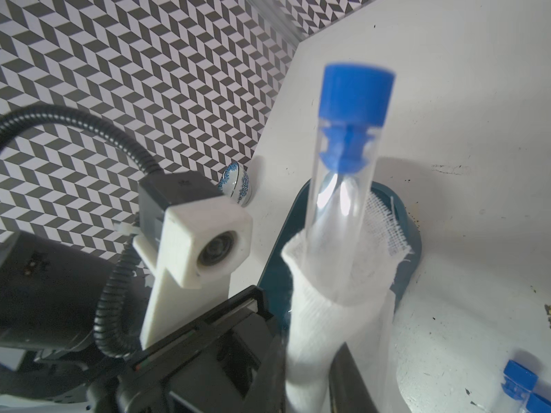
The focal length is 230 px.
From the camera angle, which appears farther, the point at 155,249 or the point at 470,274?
the point at 470,274

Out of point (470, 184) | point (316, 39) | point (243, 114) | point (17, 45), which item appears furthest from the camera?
point (243, 114)

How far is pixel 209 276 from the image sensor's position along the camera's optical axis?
100 mm

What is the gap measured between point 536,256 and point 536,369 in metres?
0.074

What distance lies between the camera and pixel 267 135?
0.600 m

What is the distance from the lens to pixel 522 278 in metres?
0.161

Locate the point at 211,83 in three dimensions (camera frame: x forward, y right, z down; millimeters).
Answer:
(603, -158, -286)

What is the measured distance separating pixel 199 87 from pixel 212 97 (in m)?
0.038

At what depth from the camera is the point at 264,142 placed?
1.950ft

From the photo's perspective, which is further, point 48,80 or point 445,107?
point 48,80

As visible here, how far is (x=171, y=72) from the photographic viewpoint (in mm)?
558

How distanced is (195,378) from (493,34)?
39.3 centimetres

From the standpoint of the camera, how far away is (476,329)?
0.563ft

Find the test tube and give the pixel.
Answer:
(339, 214)

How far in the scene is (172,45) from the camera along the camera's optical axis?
1.799 ft

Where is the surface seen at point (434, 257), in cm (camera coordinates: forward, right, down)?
(21.1, 15.3, 4.6)

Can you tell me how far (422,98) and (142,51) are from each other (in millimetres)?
557

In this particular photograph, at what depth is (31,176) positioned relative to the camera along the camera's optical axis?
1.599 ft
